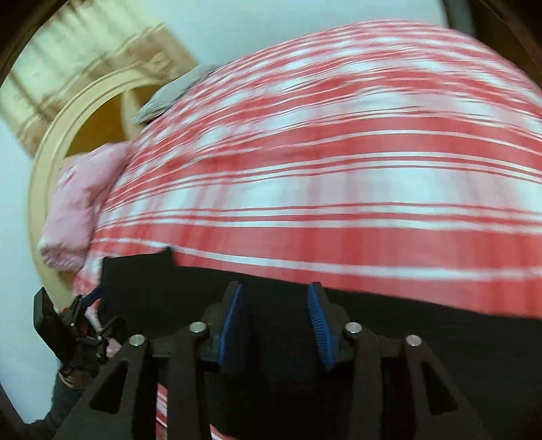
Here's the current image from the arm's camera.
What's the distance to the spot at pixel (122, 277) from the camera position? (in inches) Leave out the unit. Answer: 10.7
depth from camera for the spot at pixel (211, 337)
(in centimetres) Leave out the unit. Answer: 7.2
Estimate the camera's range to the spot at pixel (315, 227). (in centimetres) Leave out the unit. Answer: 18.6
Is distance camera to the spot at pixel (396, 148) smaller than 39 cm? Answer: Yes
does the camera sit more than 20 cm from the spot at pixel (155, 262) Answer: Yes
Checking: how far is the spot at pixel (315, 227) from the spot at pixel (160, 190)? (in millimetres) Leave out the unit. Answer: 337
